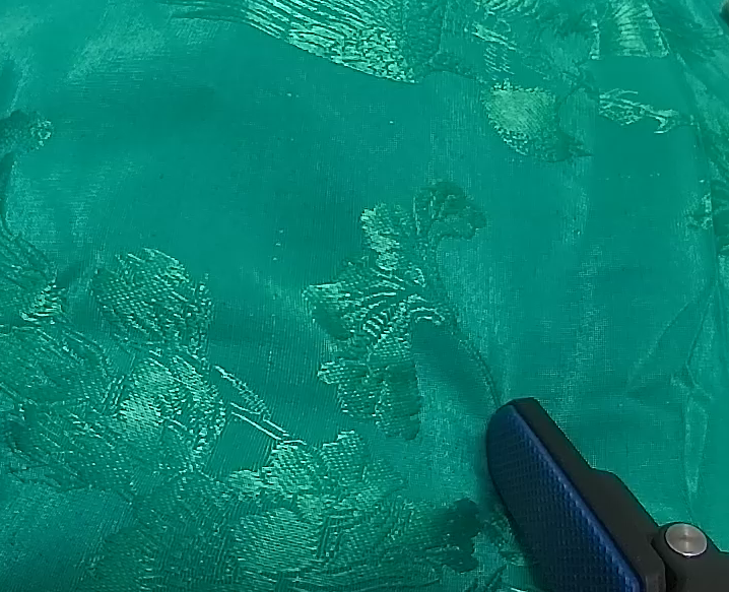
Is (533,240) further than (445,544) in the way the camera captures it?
Yes

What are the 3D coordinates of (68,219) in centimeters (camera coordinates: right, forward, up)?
(-5.2, 10.1, 1.3)

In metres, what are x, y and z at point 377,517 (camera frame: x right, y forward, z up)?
(0.003, 0.091, -0.033)

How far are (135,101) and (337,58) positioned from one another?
0.148 ft

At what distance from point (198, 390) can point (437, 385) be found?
38 millimetres

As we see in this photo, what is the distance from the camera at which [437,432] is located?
3.89 inches

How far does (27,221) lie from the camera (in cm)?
10.0

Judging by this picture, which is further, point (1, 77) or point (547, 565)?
point (1, 77)

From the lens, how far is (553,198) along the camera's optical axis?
0.118 meters

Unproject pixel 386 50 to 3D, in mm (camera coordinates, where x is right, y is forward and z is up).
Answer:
(6, 134, 55)

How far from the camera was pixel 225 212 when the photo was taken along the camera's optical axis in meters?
0.105

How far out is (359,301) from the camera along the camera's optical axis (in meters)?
0.105

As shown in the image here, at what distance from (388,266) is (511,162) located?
3.6cm

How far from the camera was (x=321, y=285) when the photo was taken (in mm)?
105

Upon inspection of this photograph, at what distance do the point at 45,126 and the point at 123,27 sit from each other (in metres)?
0.034

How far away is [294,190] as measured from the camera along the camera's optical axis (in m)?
0.109

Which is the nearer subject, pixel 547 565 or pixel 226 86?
pixel 547 565

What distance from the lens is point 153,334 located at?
9.6 cm

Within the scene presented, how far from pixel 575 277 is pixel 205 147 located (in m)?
0.072

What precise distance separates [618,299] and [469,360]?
31 mm

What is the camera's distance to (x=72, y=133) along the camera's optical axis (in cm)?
10.8
